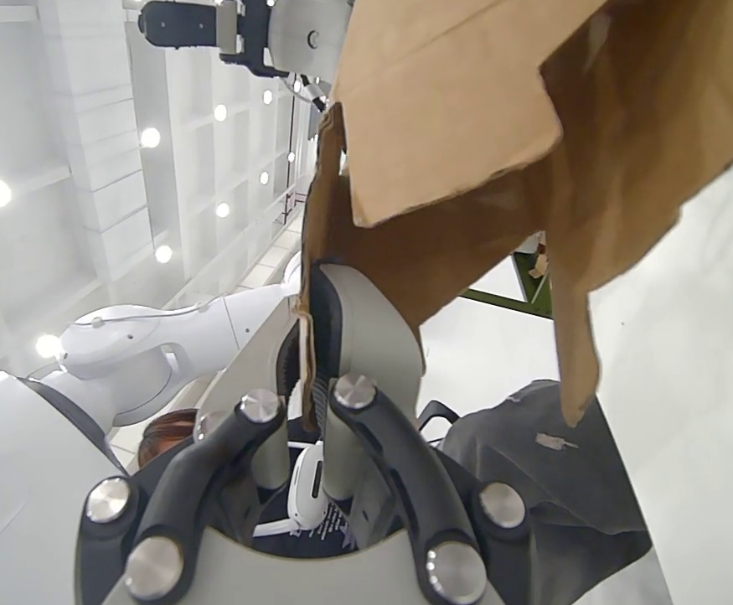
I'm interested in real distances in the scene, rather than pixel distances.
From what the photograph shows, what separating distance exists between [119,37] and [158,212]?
1.742 metres

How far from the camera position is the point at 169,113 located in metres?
3.874

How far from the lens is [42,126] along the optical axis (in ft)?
10.261

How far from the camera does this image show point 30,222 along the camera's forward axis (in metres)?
3.265

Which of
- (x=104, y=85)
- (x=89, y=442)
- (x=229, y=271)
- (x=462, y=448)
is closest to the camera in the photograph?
(x=89, y=442)

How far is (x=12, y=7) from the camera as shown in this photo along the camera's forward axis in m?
2.637

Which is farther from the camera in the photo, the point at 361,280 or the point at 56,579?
the point at 56,579

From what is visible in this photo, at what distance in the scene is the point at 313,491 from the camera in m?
0.735

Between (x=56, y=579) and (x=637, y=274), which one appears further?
(x=637, y=274)

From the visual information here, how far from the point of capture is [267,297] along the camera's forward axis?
18.95 inches

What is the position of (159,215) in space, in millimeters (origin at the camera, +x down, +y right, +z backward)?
(-1001, -2375, -4324)

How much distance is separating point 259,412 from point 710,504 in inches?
11.13

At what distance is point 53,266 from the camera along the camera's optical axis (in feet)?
11.729

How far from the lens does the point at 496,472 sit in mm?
617

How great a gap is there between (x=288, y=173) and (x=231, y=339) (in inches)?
238.99

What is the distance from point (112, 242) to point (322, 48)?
446.2 centimetres

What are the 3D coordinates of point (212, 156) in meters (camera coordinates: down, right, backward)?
(-1.803, -1.896, -4.673)

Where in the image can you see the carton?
(471, 75)
